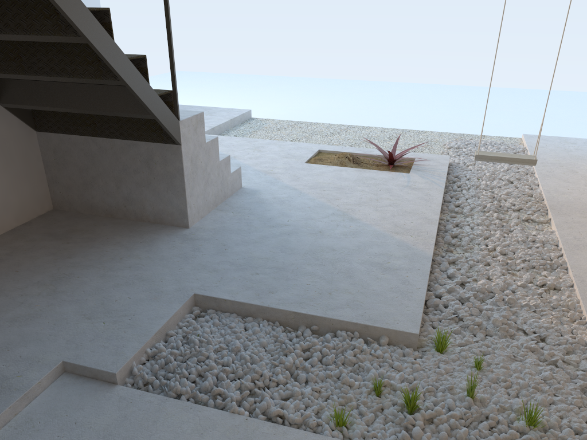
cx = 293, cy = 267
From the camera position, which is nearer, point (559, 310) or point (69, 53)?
point (69, 53)

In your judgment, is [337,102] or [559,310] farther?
[337,102]

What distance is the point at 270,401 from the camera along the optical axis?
2.10 metres

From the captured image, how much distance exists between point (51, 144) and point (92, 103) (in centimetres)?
75

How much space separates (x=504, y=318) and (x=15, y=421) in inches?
90.4

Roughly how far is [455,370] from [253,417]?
3.09ft

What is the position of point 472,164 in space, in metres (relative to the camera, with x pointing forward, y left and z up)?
(5.30, -1.87, 1.09)

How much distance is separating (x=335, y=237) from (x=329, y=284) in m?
0.65

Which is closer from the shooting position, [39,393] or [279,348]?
[39,393]

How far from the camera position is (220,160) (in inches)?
151

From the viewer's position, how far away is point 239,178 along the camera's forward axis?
423cm

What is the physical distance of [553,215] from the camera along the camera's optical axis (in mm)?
3952

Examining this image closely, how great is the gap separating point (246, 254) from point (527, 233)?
2093 millimetres

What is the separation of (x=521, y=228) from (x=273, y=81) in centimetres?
1314

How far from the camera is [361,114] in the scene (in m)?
11.0

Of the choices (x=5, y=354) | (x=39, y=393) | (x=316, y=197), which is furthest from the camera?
(x=316, y=197)

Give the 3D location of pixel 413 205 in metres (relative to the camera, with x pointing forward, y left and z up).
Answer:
(3.94, -0.94, 0.48)

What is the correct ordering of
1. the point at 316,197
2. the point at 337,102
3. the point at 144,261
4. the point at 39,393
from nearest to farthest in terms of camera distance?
the point at 39,393
the point at 144,261
the point at 316,197
the point at 337,102

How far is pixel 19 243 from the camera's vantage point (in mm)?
3278

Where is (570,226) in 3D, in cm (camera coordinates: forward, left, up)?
(376, -206, 31)

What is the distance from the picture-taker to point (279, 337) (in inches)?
99.0

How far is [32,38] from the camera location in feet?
7.89

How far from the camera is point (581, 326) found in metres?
2.65
